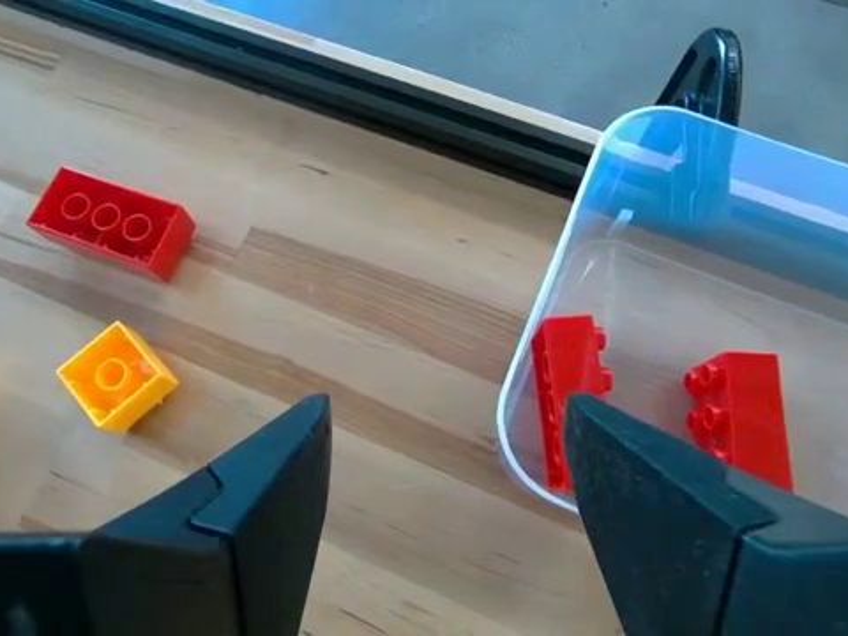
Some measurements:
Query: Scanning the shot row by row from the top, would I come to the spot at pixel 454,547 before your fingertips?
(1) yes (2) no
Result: (2)
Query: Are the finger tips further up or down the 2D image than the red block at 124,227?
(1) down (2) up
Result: (1)
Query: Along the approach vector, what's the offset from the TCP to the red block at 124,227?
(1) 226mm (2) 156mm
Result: (2)
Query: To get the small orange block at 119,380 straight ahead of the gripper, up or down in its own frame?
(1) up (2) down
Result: (2)
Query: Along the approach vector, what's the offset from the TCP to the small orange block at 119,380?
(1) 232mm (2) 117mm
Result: (2)
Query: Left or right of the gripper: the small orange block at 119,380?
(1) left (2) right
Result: (1)
